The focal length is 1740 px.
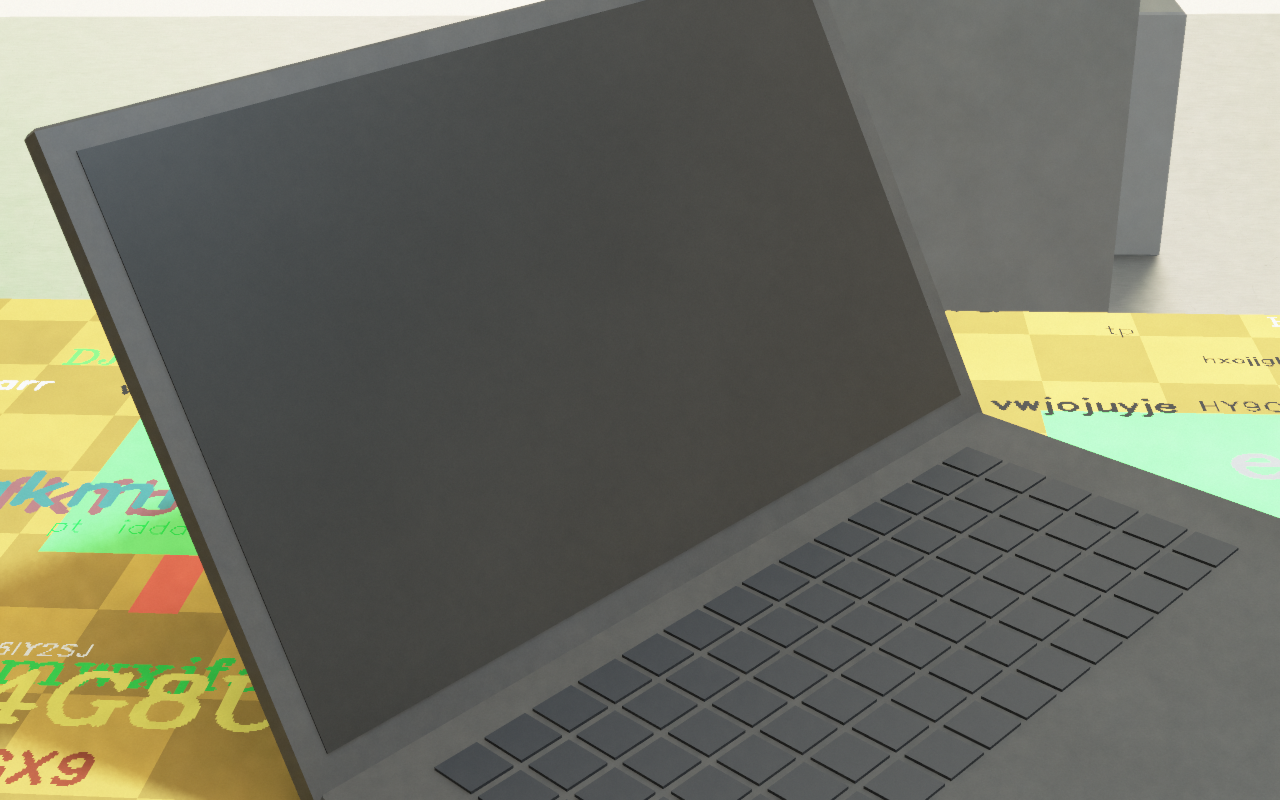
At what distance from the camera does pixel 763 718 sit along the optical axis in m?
0.513

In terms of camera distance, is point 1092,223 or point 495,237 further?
point 1092,223

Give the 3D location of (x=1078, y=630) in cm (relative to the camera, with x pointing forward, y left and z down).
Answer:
(54.9, -13.9, 7.3)

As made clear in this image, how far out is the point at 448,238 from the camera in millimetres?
546

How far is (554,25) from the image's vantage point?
0.588 metres

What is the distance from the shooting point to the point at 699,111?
62.3 centimetres

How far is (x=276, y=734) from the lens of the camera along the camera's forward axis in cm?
48.8

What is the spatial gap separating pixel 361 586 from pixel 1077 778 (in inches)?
8.30

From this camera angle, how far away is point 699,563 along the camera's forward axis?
58.7 centimetres

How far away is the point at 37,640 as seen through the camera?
58.2 centimetres

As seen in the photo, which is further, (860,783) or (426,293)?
(426,293)

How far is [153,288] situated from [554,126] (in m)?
0.158

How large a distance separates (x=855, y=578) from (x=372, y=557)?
0.167 meters

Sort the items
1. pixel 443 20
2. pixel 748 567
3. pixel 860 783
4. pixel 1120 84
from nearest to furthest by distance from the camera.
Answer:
1. pixel 860 783
2. pixel 748 567
3. pixel 1120 84
4. pixel 443 20

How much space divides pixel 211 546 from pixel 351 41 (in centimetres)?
442.8

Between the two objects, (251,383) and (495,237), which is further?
(495,237)

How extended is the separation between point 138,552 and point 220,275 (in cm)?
17.6

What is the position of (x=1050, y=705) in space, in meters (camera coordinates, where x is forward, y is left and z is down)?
(0.516, -0.122, 0.091)

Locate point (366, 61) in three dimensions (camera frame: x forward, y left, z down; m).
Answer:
(0.539, 0.085, -0.105)

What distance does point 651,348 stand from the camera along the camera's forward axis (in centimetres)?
59.0

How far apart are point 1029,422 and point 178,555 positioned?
339 millimetres

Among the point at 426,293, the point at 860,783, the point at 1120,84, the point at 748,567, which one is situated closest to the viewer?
the point at 860,783

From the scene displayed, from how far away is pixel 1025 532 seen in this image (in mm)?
604
